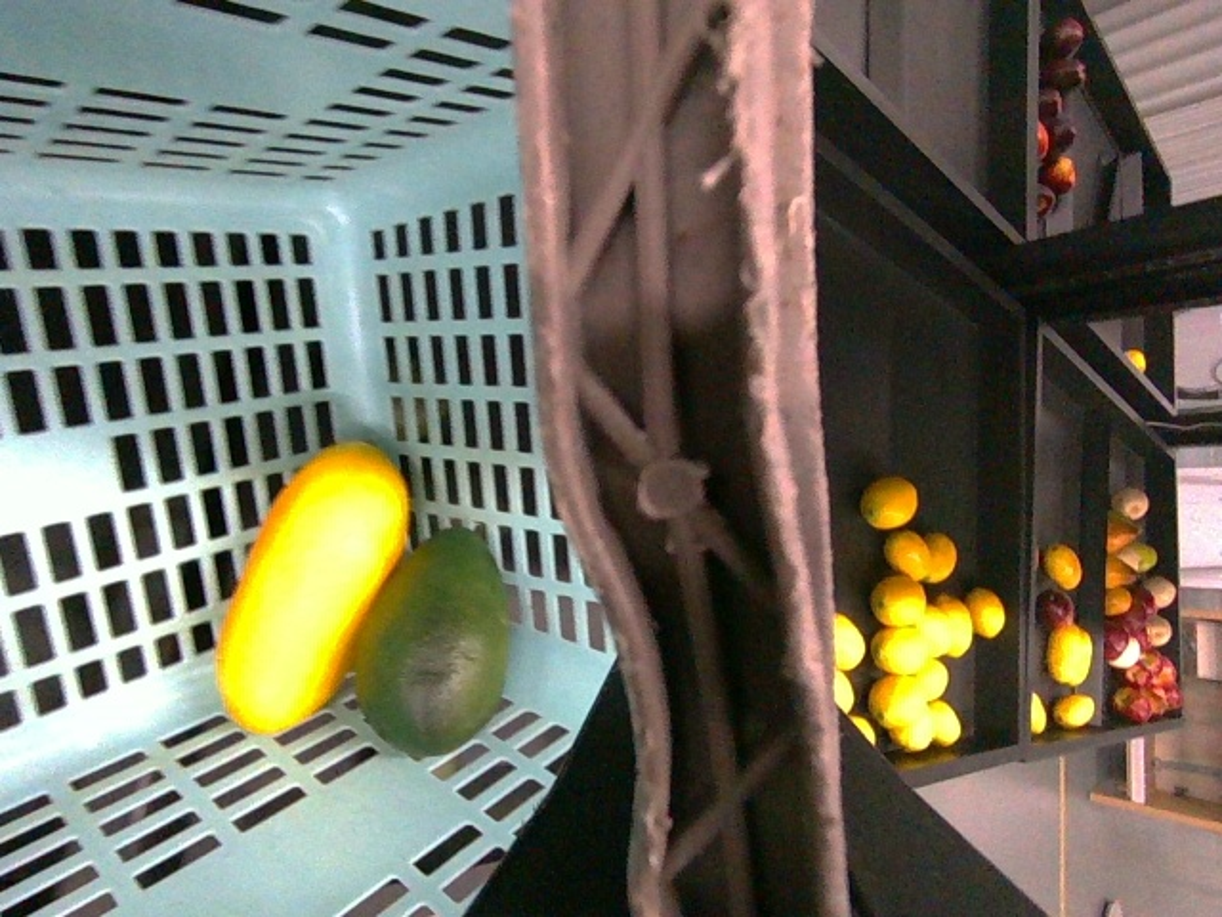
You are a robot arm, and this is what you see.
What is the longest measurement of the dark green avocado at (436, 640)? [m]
approximately 0.090 m
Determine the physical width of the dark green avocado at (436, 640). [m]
approximately 0.057 m
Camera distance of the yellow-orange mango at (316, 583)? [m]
approximately 0.277 m
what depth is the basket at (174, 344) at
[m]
approximately 0.281 m
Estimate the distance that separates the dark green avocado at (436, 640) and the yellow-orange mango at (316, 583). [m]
approximately 0.048 m
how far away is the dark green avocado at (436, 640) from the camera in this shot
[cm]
approximately 28.1 cm
